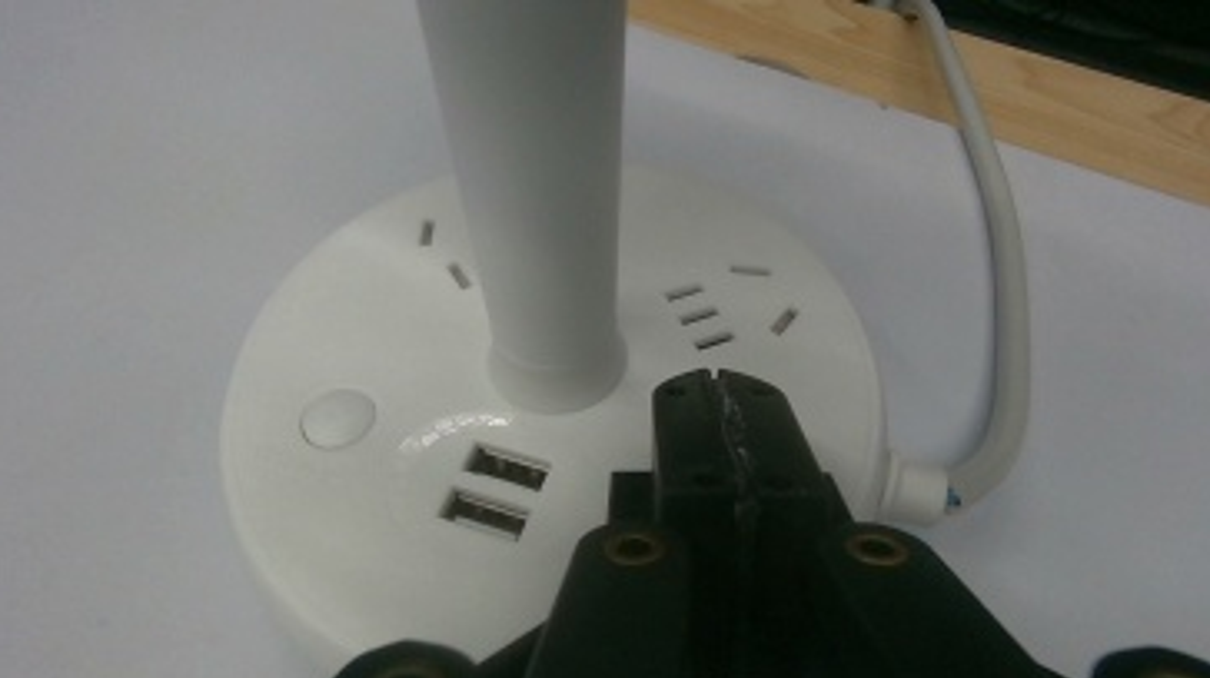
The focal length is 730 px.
Input: I'm about to grab the round button. How wide is it?
[A] 2.5 cm
[B] 1.2 cm
Output: [B] 1.2 cm
Input: What depth would a depth sensor at the camera report for the round button?
[A] 19.1 cm
[B] 47.1 cm
[C] 12.2 cm
[D] 30.0 cm
Output: [C] 12.2 cm
